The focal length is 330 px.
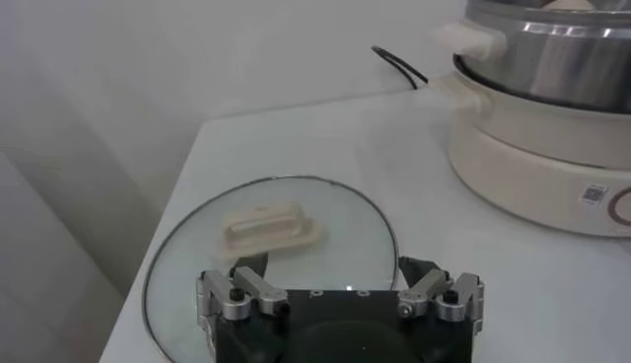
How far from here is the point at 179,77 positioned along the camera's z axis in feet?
2.009

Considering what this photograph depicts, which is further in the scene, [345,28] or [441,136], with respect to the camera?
[345,28]

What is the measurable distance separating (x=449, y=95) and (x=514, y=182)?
0.397 feet

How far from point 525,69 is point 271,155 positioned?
1.210 feet

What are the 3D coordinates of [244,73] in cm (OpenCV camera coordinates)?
(-14.1, -21.1, 62.4)

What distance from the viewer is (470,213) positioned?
0.395 meters

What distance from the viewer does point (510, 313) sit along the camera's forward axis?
29.3 cm

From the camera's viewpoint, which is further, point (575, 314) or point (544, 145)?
point (544, 145)

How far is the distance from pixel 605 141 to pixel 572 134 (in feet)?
0.081

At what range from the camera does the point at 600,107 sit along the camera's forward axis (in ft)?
0.889

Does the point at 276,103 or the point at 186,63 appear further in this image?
the point at 276,103

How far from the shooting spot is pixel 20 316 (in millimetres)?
510

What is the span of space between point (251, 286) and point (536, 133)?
0.306 metres

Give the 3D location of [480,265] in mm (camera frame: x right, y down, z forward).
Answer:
(170, 86, 336)

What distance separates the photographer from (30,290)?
531 millimetres

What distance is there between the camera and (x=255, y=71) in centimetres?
62.6

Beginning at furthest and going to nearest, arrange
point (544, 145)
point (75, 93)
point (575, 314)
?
point (75, 93), point (544, 145), point (575, 314)

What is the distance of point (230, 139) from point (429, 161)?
1.144 ft

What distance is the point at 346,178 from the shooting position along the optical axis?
18.73 inches

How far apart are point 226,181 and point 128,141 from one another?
12.41 inches

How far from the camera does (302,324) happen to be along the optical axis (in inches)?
5.61

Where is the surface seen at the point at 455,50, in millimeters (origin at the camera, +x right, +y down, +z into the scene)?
(136, -130, 317)

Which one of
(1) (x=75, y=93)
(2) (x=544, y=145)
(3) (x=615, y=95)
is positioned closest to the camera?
(3) (x=615, y=95)
